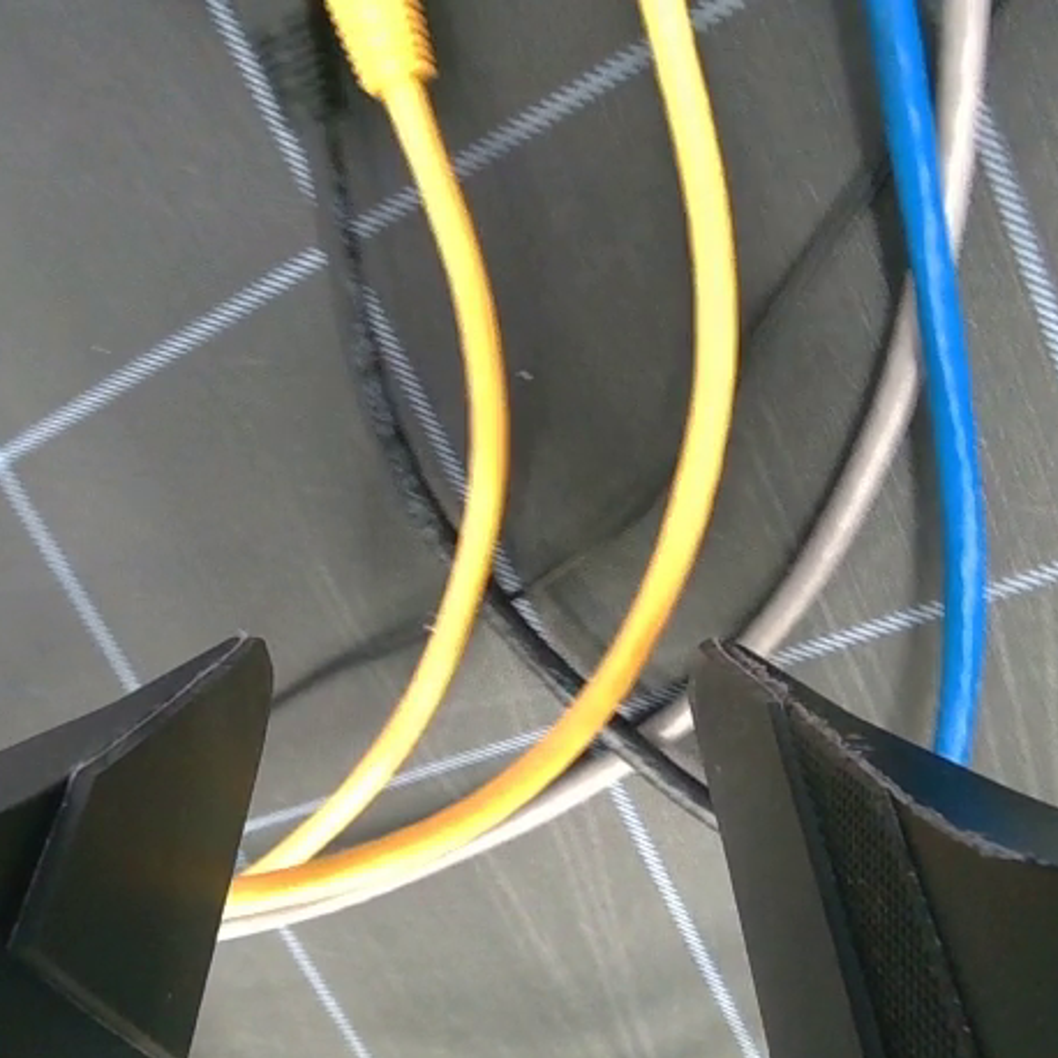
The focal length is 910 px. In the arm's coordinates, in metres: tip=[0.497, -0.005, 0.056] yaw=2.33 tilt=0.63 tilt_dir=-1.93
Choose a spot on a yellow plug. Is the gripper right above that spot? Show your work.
Yellow plug: pixel (403, 51)
Going straight down, the gripper lands at: (537, 588)
Error right in the image ≈ -0.018 m
Error up in the image ≈ 0.094 m
Image right, in the arm's axes = (cos(yaw), sin(yaw)) = (cos(2.33), sin(2.33)) = (-0.688, 0.725)
Image up, in the arm's axes = (-sin(yaw), cos(yaw)) = (-0.725, -0.688)
Move = error right · image right + error up · image up = -0.018 · (-0.688, 0.725) + 0.094 · (-0.725, -0.688) = (-0.056, -0.078) m
Goal = tip + move = (0.497, -0.005) + (-0.056, -0.078) = (0.441, -0.083) m
Distance to move = √((-0.056)² + (-0.078)²) = 0.096 m
Lined up (within 0.02 m)? 0.096 ≥ 0.02, so no
